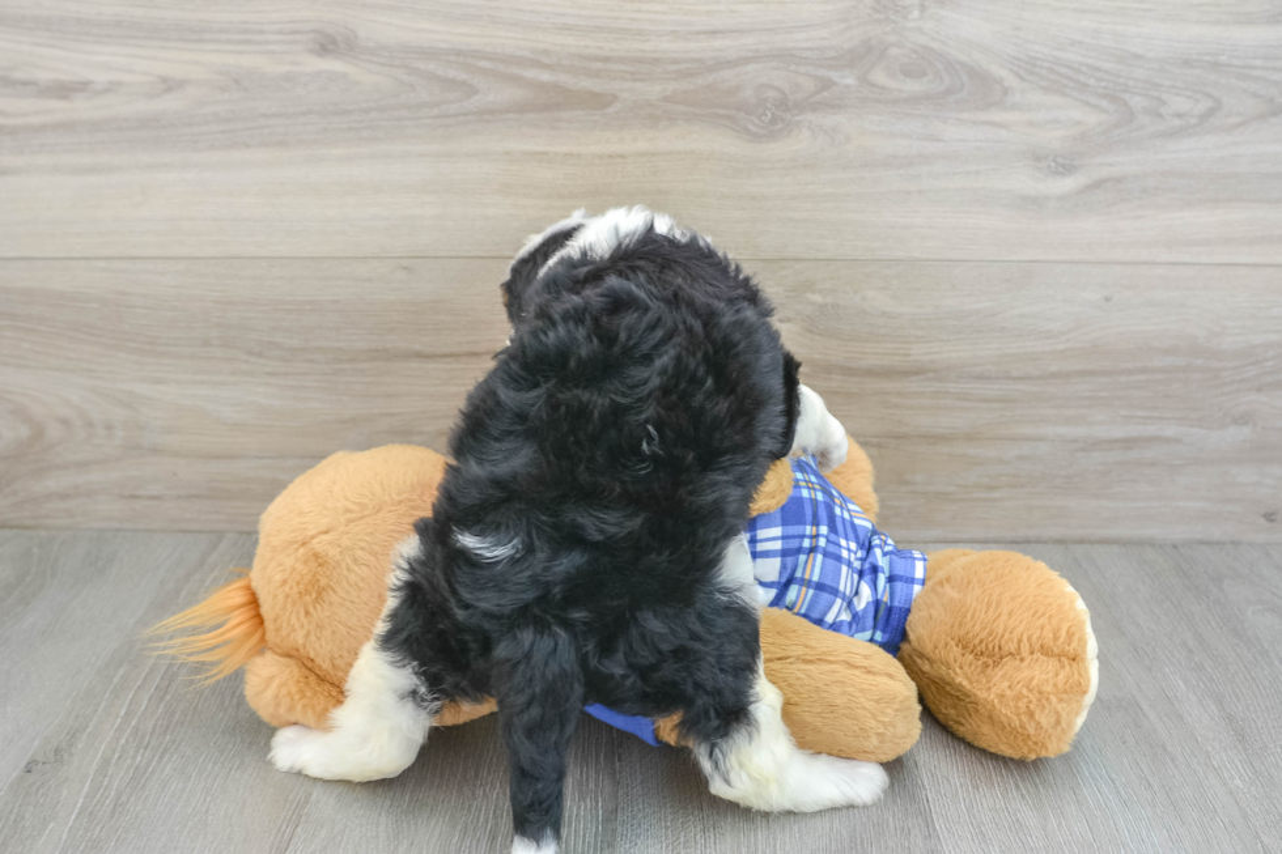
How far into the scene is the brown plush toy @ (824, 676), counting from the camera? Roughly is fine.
Depth: 52 cm.
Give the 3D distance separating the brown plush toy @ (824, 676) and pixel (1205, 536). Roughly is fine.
The distance is about 36 cm.
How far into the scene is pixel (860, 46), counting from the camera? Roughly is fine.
Roughly 61 cm from the viewpoint.
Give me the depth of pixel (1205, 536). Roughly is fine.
Its depth is about 74 cm.
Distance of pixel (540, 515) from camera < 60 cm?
Yes.
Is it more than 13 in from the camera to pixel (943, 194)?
Yes.
